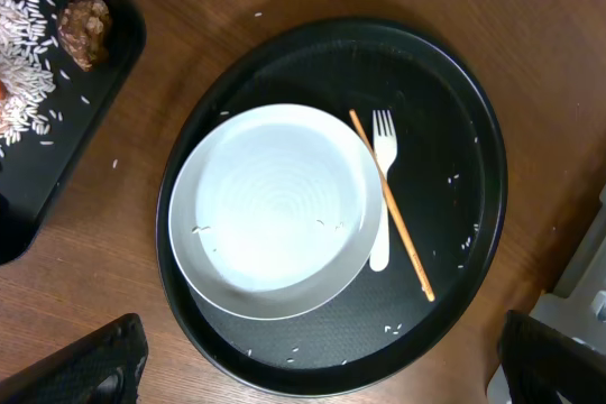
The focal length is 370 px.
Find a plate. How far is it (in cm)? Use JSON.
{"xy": [275, 205], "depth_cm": 32.2}
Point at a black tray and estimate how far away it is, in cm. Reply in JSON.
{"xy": [340, 65], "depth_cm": 31.7}
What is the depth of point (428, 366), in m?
0.46
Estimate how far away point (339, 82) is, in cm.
32.0
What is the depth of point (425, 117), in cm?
36.5
